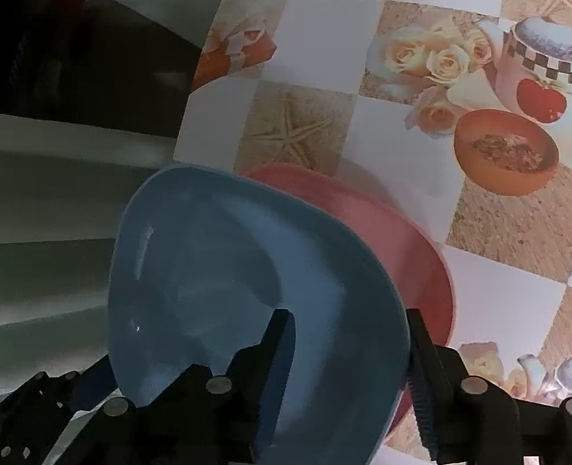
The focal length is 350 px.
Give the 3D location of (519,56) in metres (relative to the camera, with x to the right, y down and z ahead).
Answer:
(0.112, -0.089, 0.129)

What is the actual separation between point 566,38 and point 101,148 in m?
0.56

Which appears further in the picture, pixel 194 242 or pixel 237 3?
pixel 237 3

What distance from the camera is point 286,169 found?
169 mm

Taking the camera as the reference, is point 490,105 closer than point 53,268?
Yes

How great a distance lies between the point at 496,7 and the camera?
0.13 metres

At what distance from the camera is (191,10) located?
0.55 meters

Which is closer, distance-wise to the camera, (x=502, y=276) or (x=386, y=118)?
(x=502, y=276)

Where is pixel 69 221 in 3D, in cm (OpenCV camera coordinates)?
(-34.6, -1.5, 48.1)

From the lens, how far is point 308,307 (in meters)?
0.14

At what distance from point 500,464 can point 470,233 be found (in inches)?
4.83

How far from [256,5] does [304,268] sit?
186 millimetres

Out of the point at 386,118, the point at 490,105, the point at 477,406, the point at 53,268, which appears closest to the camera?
the point at 477,406

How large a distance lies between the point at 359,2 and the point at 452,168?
11.3cm

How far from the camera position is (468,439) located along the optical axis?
6.0 centimetres

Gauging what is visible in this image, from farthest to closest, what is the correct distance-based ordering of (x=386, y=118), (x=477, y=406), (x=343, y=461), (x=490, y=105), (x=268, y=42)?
1. (x=268, y=42)
2. (x=386, y=118)
3. (x=490, y=105)
4. (x=343, y=461)
5. (x=477, y=406)

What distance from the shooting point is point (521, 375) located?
0.14m

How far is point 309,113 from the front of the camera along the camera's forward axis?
0.619 feet

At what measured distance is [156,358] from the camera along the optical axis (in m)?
0.17

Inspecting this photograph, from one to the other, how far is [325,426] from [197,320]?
0.08 metres

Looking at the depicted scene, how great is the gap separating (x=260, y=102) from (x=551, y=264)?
7.26 inches

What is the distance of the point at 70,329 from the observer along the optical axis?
1.762 feet

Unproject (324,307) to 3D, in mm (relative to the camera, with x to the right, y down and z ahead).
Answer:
(15, 29, 133)
